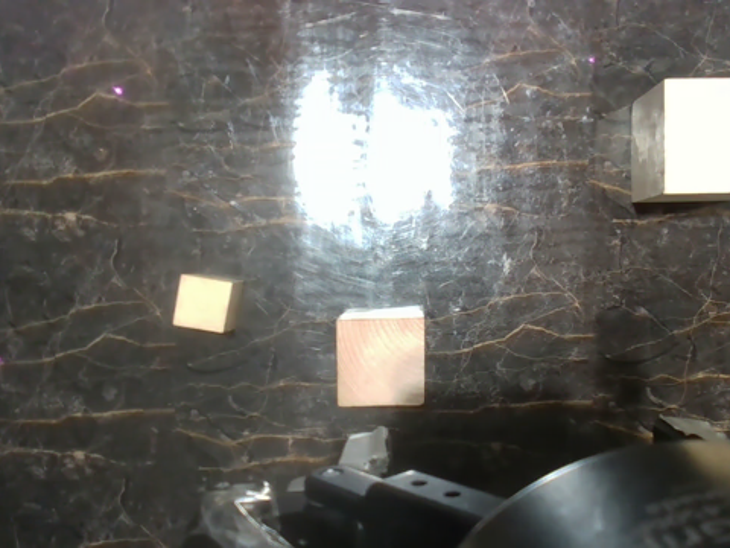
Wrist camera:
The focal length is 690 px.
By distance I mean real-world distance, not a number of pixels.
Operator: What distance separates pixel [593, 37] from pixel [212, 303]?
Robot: 0.278 m
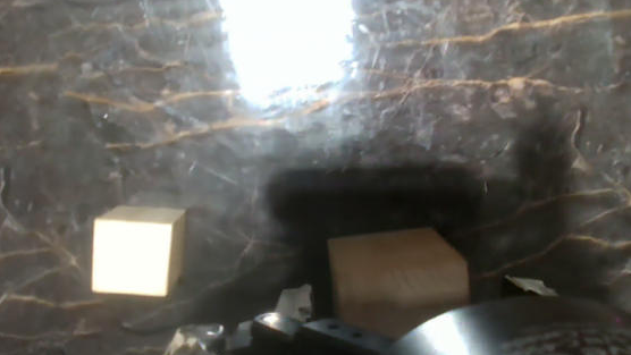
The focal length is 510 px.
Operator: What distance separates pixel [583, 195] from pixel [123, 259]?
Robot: 0.205 m
